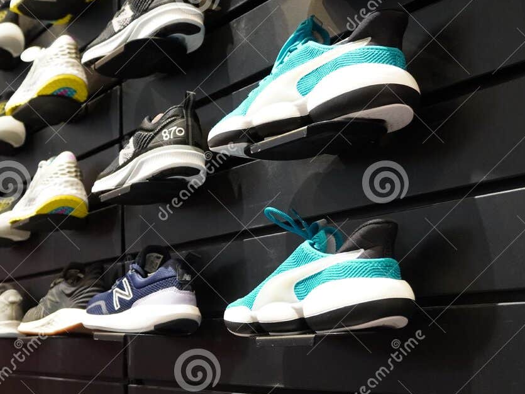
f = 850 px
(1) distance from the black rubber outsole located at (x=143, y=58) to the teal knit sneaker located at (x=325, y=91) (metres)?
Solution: 0.42 m or so.
